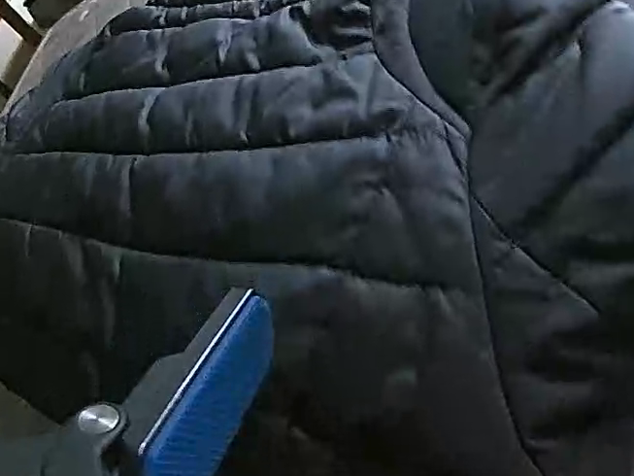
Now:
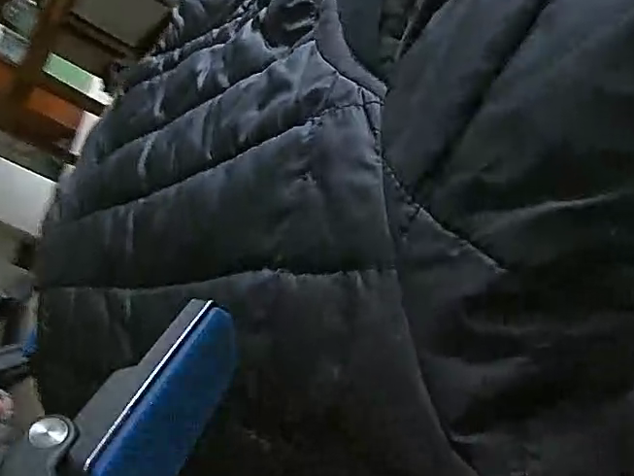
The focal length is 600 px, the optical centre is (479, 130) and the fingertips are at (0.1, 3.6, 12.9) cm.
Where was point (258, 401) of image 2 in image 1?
[303, 392]
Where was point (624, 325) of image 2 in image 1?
out of view
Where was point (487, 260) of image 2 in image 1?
[584, 303]
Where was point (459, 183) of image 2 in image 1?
[562, 237]
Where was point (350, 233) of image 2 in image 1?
[433, 255]
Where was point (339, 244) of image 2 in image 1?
[419, 262]
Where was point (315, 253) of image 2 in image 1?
[389, 264]
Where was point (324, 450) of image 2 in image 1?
[376, 445]
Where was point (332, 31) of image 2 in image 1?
[403, 54]
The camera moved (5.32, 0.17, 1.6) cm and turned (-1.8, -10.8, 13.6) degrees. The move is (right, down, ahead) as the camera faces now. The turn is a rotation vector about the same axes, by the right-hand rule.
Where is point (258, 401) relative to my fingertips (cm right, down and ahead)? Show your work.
Same point in image 1: (303, 392)
Lens distortion: too large to triangulate
Estimated depth ≈ 12.9 cm
Right of the camera ≈ -5.4 cm
Down from the camera ≈ 6.6 cm
Offset = (right, down, depth) - fingertips = (-5.4, 6.6, 12.9) - (0.1, 3.6, 12.9) = (-5.5, 3.0, 0.0) cm
Would the fingertips close on that exact spot? no
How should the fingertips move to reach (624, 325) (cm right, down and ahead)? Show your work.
Same point in image 1: out of view, so can't triangulate
Estimated depth ≈ 11.3 cm
Right of the camera ≈ 2.9 cm
Down from the camera ≈ 3.9 cm
Offset = (right, down, depth) - fingertips = (2.9, 3.9, 11.3) - (0.1, 3.6, 12.9) = (2.8, 0.3, -1.6) cm
Would the fingertips close on that exact spot? maybe
